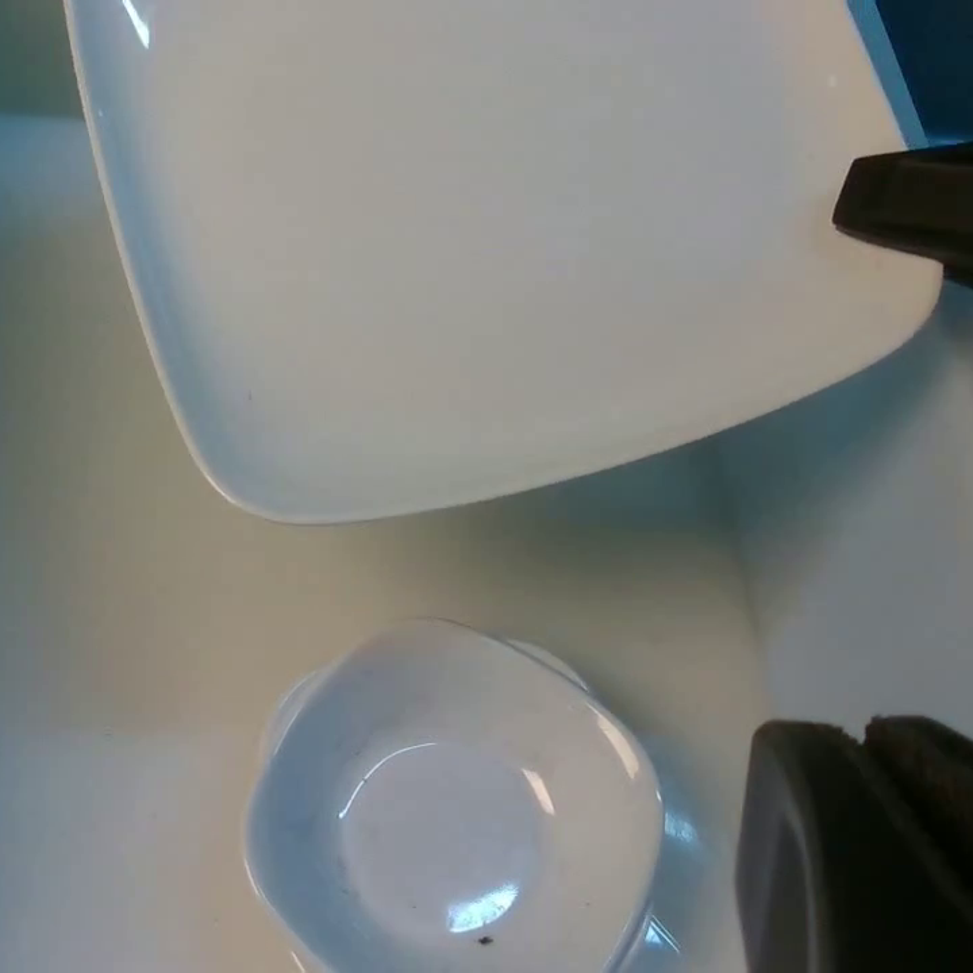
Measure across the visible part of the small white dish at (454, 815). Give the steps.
Physical span: about 14.0 cm
Opposite edges: (253, 796), (660, 796)
Span in the image = 660 - 253 = 407 px
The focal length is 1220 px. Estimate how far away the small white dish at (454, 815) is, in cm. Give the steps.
Depth = focal length * physical span / span in the image = 1220 * 14.0 / 407 = 42.0 cm
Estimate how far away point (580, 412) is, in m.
0.340
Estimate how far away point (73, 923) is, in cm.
39.6
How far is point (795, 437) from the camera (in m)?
0.451
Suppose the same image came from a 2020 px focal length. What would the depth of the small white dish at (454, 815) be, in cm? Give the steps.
Depth = focal length * physical span / span in the image = 2020 * 14.0 / 407 = 69.5 cm
